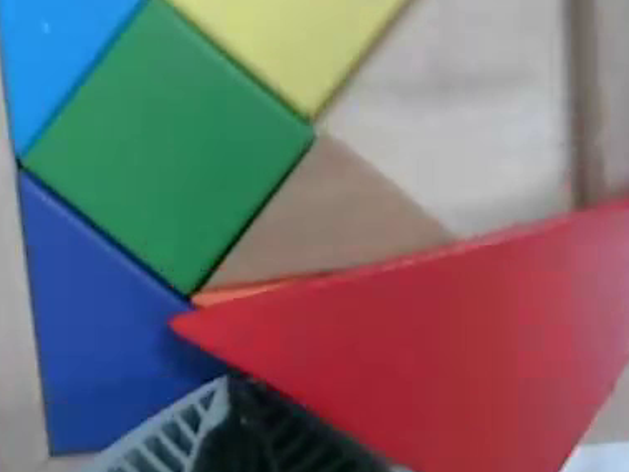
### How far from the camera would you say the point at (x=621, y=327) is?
About 13cm from the camera.

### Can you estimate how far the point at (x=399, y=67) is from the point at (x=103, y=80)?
approx 5cm

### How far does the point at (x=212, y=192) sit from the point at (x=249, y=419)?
That's roughly 4cm.

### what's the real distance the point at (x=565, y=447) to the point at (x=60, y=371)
roughly 9cm

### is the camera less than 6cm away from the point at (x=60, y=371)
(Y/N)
N

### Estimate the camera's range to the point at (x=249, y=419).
Its depth is about 12cm.

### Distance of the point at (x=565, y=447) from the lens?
13cm.

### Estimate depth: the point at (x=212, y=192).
Estimated at 13cm.

